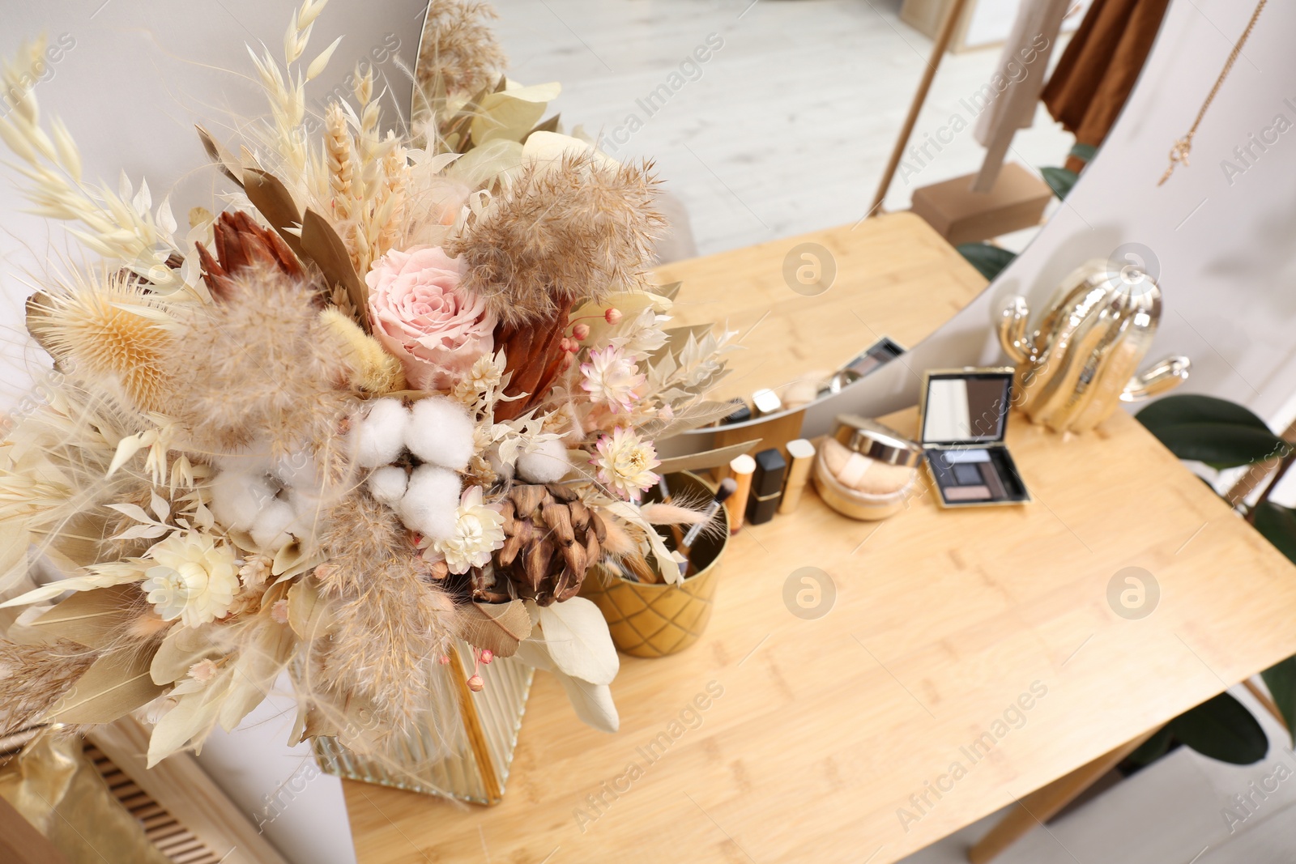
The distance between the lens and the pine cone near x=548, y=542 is 0.358 m.
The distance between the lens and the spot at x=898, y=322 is 0.611 m.
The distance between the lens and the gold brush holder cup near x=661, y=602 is 0.513 m.
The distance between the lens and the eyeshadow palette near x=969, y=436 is 0.674 m.
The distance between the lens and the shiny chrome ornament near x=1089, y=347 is 0.648 m.
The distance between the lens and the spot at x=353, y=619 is 0.327 m.
